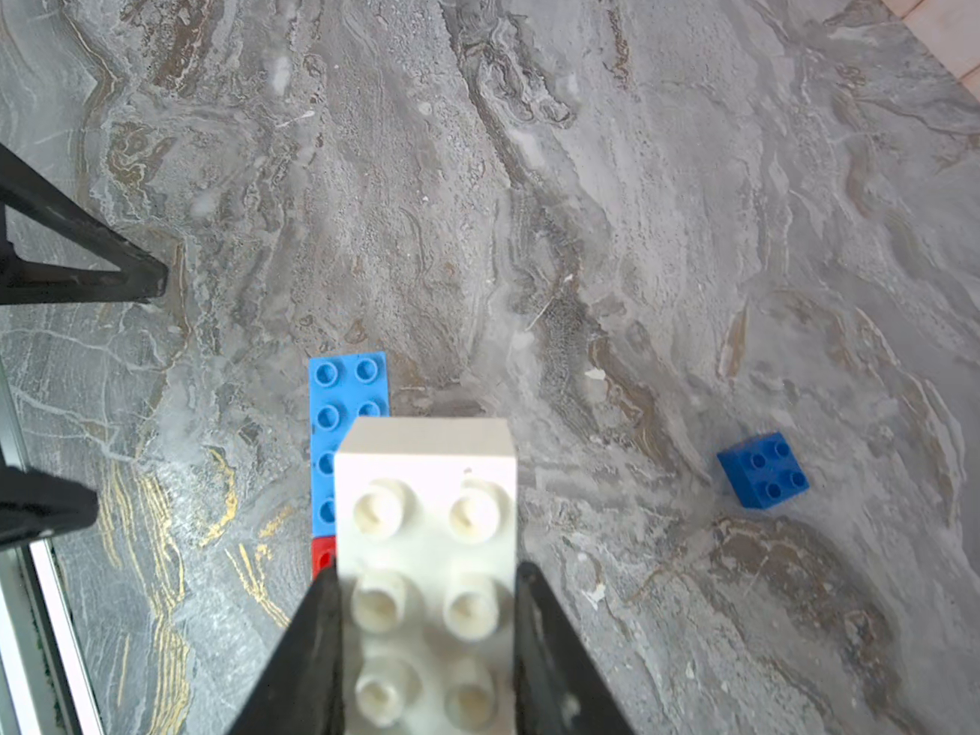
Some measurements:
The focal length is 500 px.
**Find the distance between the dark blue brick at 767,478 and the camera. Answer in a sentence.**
The dark blue brick at 767,478 lies at roughly 288 millimeters from the camera.

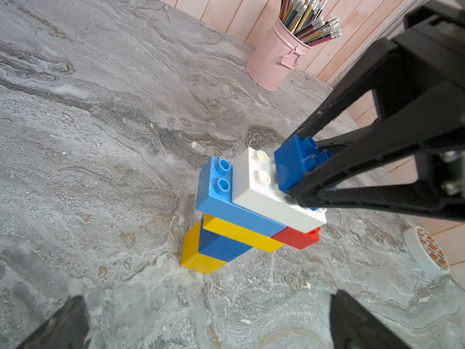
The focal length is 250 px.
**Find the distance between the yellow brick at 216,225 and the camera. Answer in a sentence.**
The yellow brick at 216,225 lies at roughly 160 millimeters from the camera.

